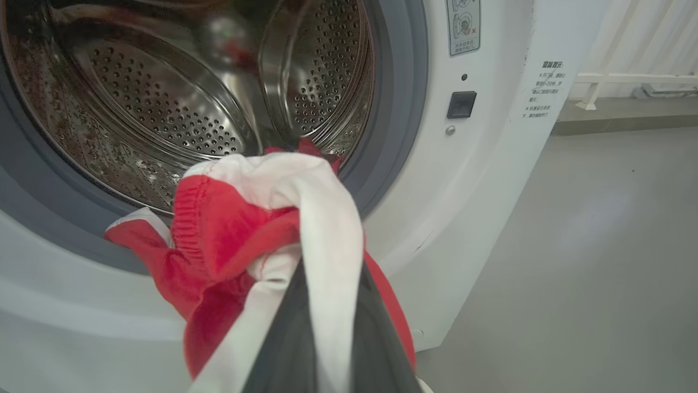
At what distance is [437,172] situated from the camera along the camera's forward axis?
0.29m

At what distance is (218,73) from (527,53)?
478mm

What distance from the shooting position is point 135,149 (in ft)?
1.68

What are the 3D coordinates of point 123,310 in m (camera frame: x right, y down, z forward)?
(-0.233, 0.118, 0.278)

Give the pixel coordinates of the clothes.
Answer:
(228, 237)

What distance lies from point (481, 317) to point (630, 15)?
1604 mm

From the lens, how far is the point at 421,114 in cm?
25.0

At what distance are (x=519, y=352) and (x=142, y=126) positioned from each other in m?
0.85

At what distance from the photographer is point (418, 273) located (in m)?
0.35

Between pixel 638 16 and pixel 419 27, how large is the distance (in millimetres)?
1826

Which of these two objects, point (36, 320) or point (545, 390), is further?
point (545, 390)

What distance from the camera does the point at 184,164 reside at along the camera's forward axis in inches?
22.61

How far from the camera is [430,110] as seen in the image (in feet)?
0.81

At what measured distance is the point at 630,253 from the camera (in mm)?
783

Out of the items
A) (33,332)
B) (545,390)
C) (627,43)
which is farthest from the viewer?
(627,43)

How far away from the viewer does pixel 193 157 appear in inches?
22.65

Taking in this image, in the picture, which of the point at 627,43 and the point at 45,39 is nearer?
the point at 45,39

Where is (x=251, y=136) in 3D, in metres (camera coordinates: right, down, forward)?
(-0.195, -0.119, 0.585)
